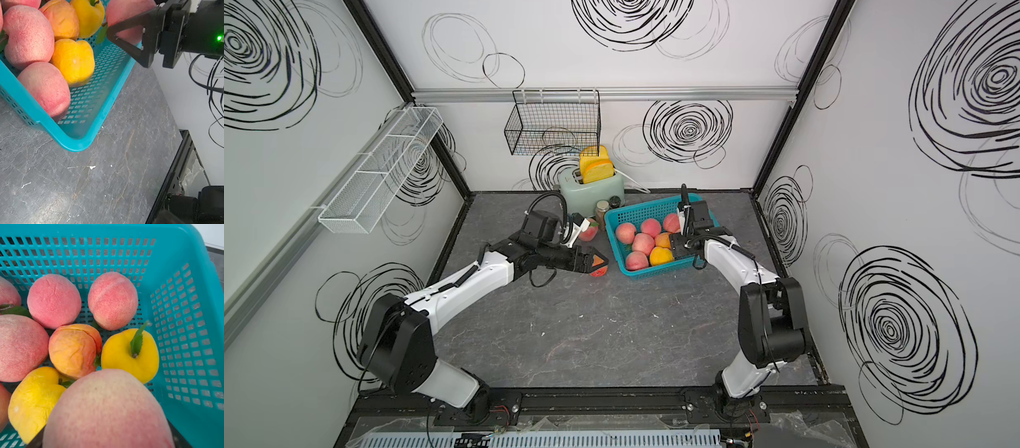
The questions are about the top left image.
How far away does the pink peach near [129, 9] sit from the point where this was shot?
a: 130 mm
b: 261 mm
b
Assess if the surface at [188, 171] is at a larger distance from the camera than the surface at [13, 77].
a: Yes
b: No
a
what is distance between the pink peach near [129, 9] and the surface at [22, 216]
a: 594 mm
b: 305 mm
b
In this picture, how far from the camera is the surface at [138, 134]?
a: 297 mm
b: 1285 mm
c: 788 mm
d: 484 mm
d
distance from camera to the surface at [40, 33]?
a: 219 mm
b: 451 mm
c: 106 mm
a
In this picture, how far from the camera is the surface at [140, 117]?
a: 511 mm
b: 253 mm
a
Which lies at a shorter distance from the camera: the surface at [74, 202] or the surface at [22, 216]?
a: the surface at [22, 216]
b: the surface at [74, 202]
a
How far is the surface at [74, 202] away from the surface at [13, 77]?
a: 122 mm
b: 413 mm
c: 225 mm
c
